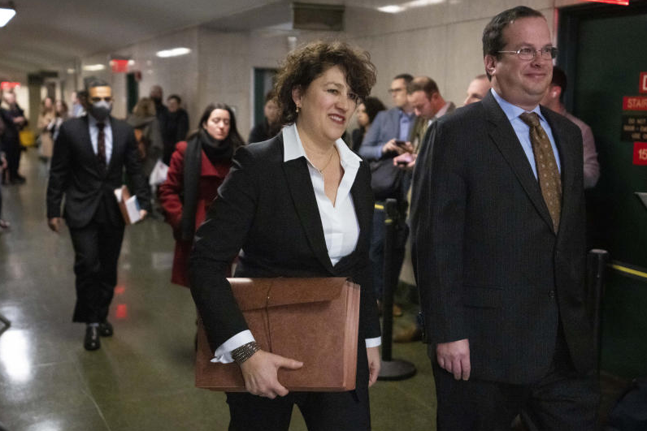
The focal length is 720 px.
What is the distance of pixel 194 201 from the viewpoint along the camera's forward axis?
15.4 feet

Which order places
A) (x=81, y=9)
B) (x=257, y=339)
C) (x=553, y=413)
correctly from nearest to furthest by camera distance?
1. (x=257, y=339)
2. (x=553, y=413)
3. (x=81, y=9)

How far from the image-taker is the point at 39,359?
16.0 feet

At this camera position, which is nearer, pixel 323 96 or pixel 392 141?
pixel 323 96

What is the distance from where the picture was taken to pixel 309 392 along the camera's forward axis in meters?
2.15

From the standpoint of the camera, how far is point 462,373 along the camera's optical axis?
232 centimetres

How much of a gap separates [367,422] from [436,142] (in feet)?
3.05

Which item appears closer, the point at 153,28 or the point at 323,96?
the point at 323,96

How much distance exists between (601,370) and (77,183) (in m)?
3.91

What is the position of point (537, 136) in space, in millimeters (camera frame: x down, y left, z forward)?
(-262, -712, 2384)

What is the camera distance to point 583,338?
2363 mm

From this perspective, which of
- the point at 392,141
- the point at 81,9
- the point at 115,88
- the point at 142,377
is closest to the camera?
the point at 142,377

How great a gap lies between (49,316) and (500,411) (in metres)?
4.48

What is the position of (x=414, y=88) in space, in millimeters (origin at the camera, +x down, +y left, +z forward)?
(-964, -691, 5434)

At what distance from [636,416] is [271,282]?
6.84 feet

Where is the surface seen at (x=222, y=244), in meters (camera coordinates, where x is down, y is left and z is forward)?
(0.08, 0.28, 1.99)

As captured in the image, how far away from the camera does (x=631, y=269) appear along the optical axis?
306 centimetres

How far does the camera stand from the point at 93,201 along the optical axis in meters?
5.06

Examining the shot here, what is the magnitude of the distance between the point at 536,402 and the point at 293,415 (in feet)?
6.10

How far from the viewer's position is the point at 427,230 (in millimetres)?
2335

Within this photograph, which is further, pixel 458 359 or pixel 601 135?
pixel 601 135

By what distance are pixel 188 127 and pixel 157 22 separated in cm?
211

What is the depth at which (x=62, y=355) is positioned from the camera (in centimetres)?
495
